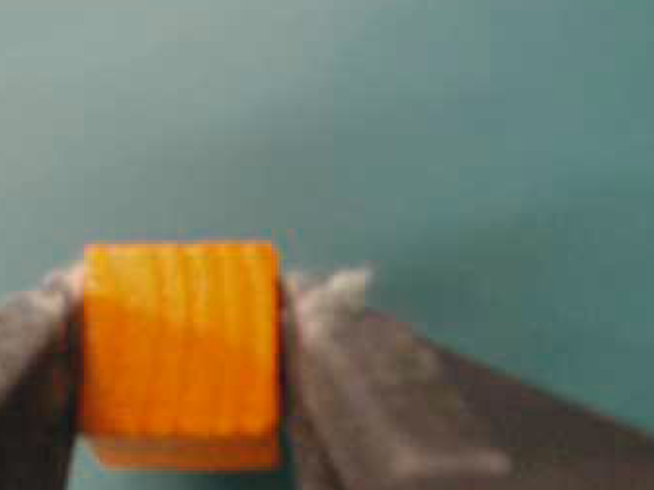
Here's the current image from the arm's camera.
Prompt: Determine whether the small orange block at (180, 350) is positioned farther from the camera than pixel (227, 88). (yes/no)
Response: No

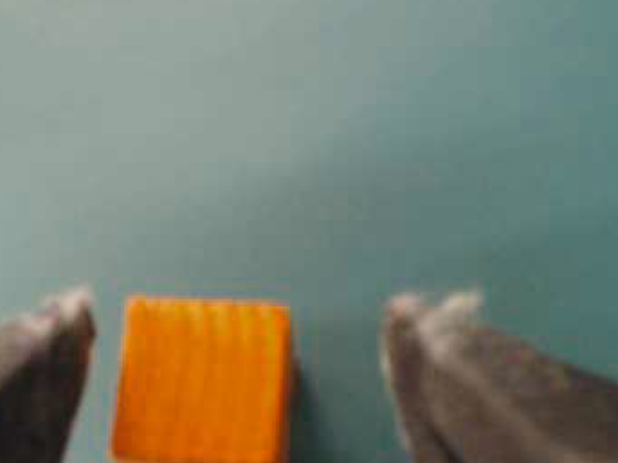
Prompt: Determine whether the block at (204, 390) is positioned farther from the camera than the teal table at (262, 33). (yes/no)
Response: No

